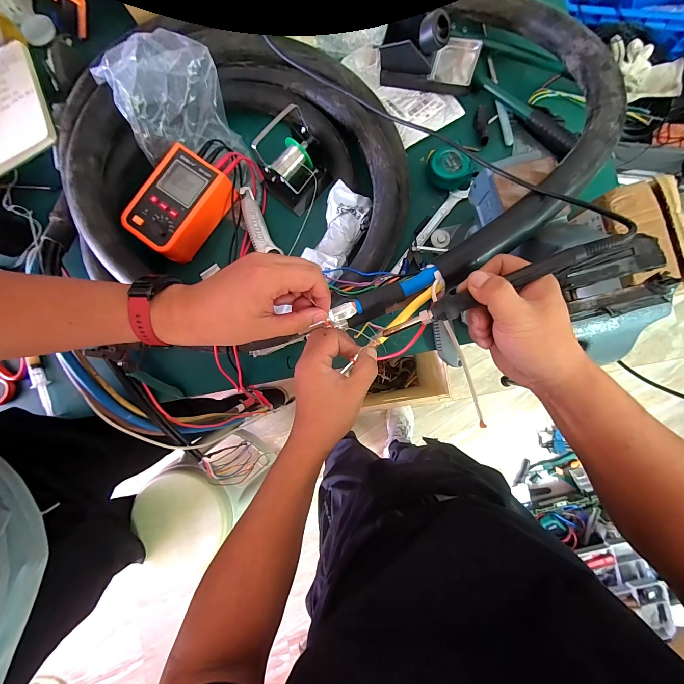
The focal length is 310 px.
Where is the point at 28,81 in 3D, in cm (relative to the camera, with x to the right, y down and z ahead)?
(-51.0, -42.4, 49.8)

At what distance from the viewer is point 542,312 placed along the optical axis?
23.9 centimetres

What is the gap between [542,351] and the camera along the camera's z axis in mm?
240

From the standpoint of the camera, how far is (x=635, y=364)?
129.6 cm

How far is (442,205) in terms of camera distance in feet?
1.645

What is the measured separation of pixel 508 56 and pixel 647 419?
60.8 cm

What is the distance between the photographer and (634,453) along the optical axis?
0.235 meters

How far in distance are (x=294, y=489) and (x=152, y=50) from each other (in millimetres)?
637

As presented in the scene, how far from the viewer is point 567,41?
1.451 ft

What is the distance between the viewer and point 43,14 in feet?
1.999

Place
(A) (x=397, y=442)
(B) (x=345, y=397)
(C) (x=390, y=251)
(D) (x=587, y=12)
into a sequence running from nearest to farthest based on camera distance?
(B) (x=345, y=397) → (C) (x=390, y=251) → (D) (x=587, y=12) → (A) (x=397, y=442)

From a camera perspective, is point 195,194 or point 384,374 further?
point 384,374

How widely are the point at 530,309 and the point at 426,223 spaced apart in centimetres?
31.1

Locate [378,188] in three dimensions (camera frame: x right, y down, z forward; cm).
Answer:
(5.3, -22.2, 44.2)

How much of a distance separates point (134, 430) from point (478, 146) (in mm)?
746

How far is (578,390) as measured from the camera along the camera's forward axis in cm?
24.4

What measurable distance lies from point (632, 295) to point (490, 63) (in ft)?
1.618

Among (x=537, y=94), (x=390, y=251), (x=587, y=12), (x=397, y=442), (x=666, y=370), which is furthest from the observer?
(x=666, y=370)

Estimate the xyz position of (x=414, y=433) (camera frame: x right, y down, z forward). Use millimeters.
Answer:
(313, 397, 1319)

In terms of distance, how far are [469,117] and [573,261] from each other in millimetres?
426

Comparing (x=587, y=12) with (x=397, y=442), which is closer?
(x=587, y=12)

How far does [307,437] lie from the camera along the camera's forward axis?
0.284 m

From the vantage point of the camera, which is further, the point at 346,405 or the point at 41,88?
the point at 41,88
